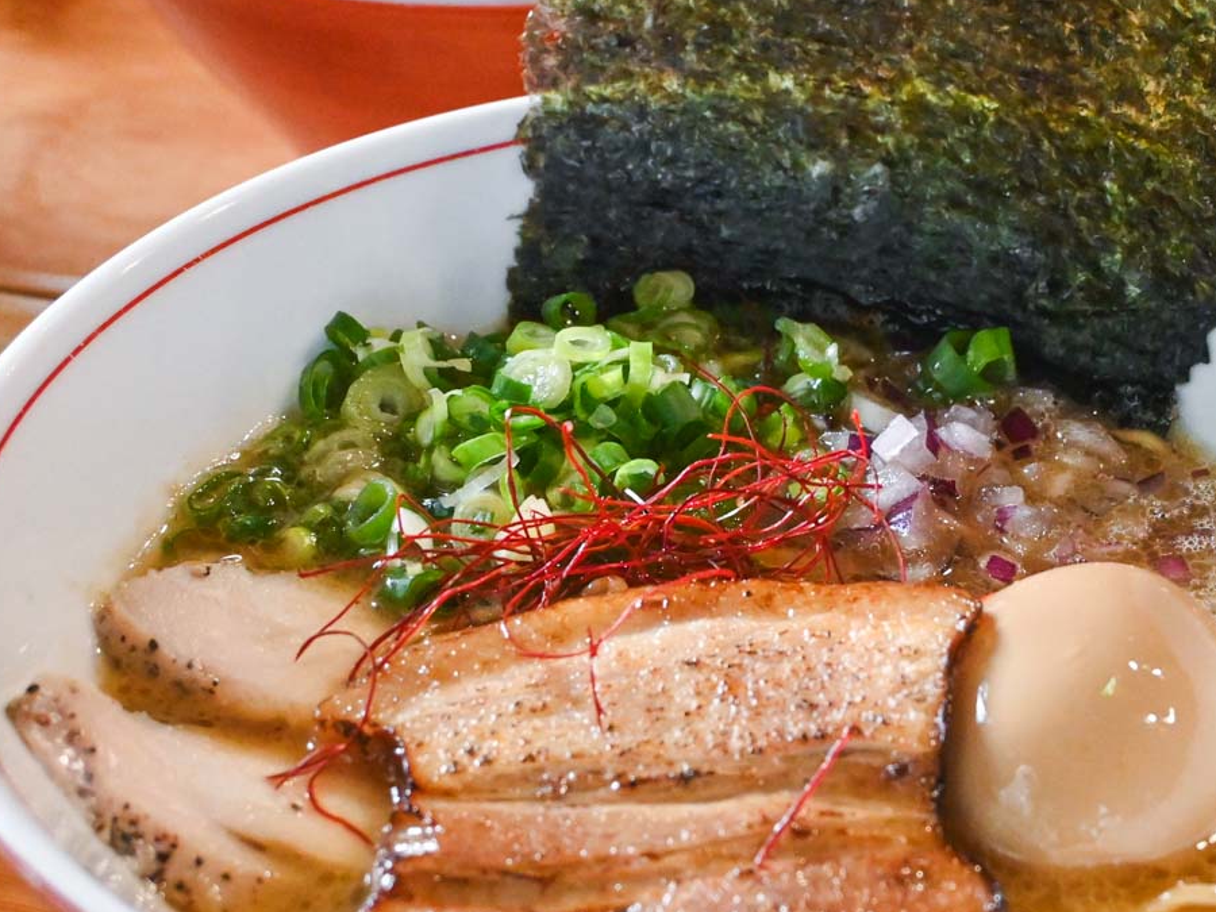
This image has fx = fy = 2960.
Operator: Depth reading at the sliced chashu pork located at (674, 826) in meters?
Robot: Approximately 0.386 metres
